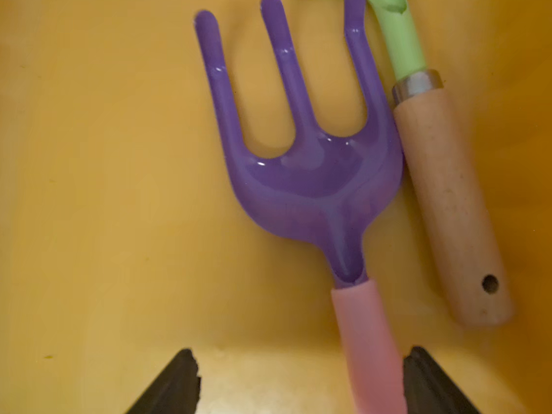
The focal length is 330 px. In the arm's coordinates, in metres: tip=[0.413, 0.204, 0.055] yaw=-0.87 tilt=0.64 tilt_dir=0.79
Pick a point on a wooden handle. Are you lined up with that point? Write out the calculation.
Wooden handle: at (464, 247)
Spot straight below the gripper: (314, 334)
Offset right in the image: about 0.054 m
Offset up in the image: about 0.033 m
Image right, in the arm's axes = (cos(yaw), sin(yaw)) = (cos(-0.87), sin(-0.87)) = (0.645, -0.764)
Image up, in the arm's axes = (-sin(yaw), cos(yaw)) = (0.764, 0.645)
Move = offset right * image right + offset up * image up = 0.054 * (0.645, -0.764) + 0.033 * (0.764, 0.645) = (0.060, -0.020) m
Target = tip + move = (0.413, 0.204) + (0.060, -0.020) = (0.473, 0.184) m
Distance to move = sqrt(0.060^2 + (-0.020)^2) = 0.063 m
Lined up (within 0.02 m)? 0.063 >= 0.02, so no
